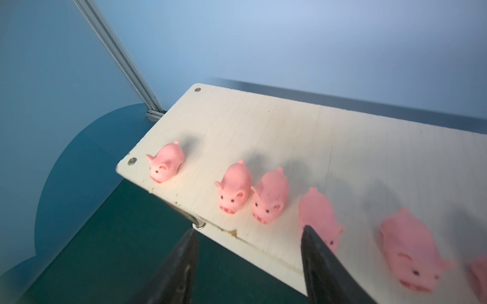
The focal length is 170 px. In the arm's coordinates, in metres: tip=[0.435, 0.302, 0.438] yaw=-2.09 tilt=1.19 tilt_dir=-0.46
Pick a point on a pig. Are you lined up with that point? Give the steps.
Pig: pixel (411, 254)
Where the gripper would land if lowered straight down: (268, 283)
Gap right in the picture ≈ 0.110 m
Gap up in the picture ≈ -0.004 m
Picture right, in the arm's axes = (cos(yaw), sin(yaw)) = (cos(-2.09), sin(-2.09)) = (-0.496, -0.868)
Picture up, in the arm's axes = (-sin(yaw), cos(yaw)) = (0.868, -0.496)
Move = gap right × picture right + gap up × picture up = 0.110 × (-0.496, -0.868) + (-0.004) × (0.868, -0.496) = (-0.058, -0.093) m
New position = tip + move = (0.435, 0.302) + (-0.058, -0.093) = (0.377, 0.209) m
Distance to move = √((-0.058)² + (-0.093)²) = 0.110 m
Lined up (within 0.02 m)? 0.110 ≥ 0.02, so no
